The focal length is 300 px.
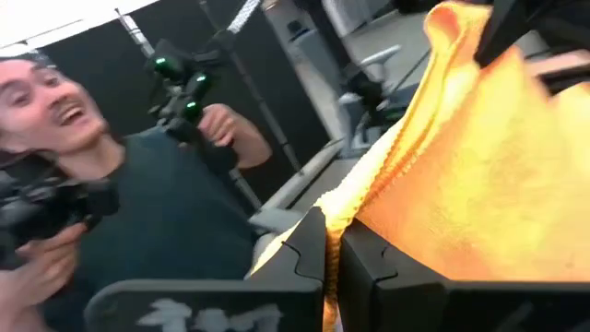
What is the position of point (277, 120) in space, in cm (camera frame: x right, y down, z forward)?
(-16.6, -42.7, 269.1)

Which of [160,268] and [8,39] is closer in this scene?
[160,268]

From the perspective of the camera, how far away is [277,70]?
8.856ft

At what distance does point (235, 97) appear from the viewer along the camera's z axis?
245.6 centimetres

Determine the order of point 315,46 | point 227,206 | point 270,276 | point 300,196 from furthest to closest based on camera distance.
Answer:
point 300,196
point 315,46
point 227,206
point 270,276

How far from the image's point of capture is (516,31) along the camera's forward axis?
0.580 feet

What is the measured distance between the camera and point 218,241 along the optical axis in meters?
0.859

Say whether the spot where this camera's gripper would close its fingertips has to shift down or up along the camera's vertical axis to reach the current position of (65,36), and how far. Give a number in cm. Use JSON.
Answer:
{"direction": "up", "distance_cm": 80.6}

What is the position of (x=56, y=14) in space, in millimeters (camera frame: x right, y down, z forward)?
(-1422, -913, 1755)

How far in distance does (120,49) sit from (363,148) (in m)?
1.686

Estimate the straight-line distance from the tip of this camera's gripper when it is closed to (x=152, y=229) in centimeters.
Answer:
73.7

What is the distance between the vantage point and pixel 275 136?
2680 mm

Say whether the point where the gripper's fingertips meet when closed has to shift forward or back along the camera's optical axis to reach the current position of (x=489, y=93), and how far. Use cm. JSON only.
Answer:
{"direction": "forward", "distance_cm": 6.5}

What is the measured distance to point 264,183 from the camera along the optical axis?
8.585 feet

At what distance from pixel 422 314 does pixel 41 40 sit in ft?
7.738

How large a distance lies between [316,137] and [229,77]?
1027mm

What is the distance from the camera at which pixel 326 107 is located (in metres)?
3.046

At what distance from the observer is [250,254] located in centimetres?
94.2

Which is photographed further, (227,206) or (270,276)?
(227,206)

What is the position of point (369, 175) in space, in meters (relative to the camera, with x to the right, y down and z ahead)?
(0.024, 0.003, 0.098)

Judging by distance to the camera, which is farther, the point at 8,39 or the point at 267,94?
the point at 267,94

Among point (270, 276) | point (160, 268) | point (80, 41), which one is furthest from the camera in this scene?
point (80, 41)

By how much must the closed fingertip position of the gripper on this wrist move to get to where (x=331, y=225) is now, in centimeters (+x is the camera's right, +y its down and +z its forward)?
(0.0, -0.1, -2.1)

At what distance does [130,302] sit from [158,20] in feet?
8.038

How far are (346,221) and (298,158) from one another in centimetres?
274.4

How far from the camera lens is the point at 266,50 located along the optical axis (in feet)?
8.636

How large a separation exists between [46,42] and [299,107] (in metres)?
1.875
